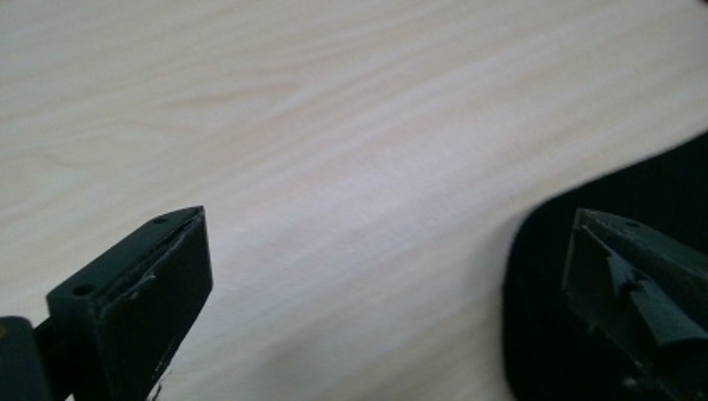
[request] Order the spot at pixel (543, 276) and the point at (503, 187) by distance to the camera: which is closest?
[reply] spot at pixel (543, 276)
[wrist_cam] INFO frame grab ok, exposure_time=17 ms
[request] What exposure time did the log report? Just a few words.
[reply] 17 ms
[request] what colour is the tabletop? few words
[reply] pale beige, light wood
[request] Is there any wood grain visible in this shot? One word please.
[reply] Yes
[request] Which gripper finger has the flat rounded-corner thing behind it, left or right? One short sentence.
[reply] It's behind the right gripper finger.
